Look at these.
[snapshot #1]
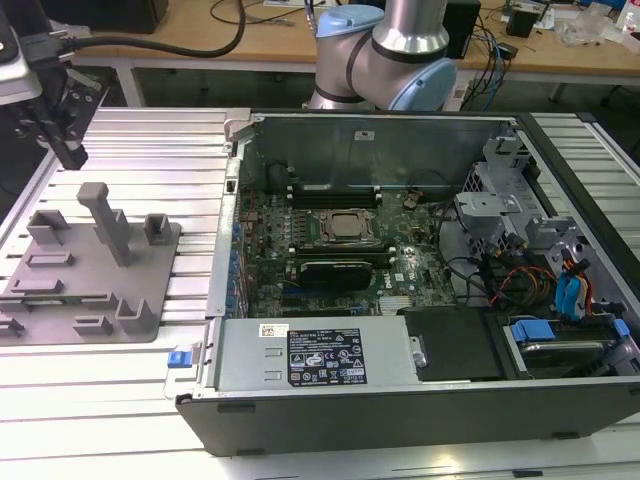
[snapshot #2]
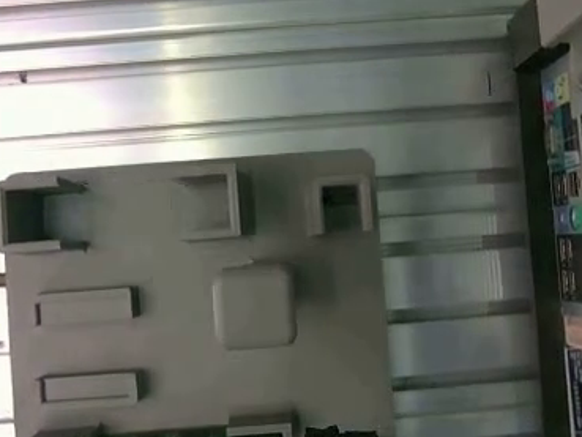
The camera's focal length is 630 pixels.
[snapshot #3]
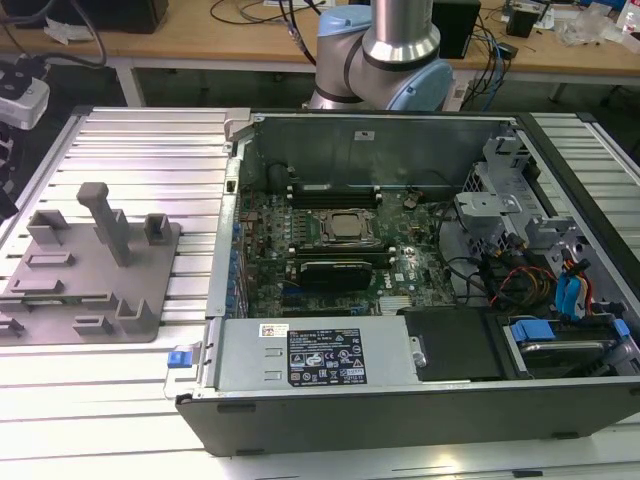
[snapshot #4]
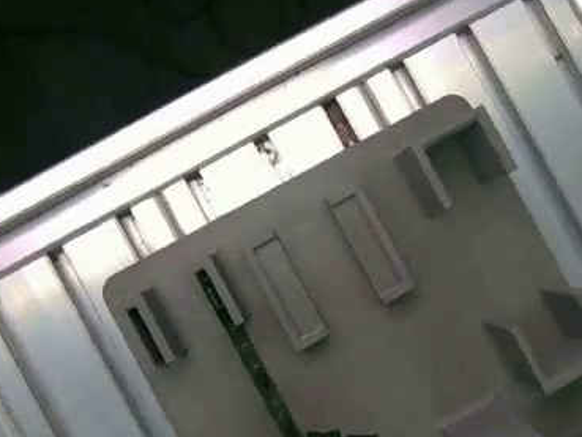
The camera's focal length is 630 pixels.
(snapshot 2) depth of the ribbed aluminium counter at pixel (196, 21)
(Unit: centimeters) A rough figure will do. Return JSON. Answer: {"answer_cm": 38}
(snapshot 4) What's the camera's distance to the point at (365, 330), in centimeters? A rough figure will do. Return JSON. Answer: {"answer_cm": 31}
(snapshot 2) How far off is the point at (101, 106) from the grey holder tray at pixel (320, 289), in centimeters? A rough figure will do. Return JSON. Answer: {"answer_cm": 17}
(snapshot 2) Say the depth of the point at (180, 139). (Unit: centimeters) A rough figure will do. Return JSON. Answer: {"answer_cm": 37}
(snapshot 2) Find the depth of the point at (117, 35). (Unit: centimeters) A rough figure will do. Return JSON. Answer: {"answer_cm": 38}
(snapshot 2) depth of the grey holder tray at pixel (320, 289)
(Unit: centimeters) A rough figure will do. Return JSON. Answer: {"answer_cm": 36}
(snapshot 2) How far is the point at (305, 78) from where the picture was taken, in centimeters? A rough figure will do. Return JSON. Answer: {"answer_cm": 37}
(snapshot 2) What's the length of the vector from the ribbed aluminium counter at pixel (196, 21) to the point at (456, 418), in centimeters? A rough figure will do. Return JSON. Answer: {"answer_cm": 28}
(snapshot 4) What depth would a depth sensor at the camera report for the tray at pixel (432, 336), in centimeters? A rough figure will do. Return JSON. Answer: {"answer_cm": 31}
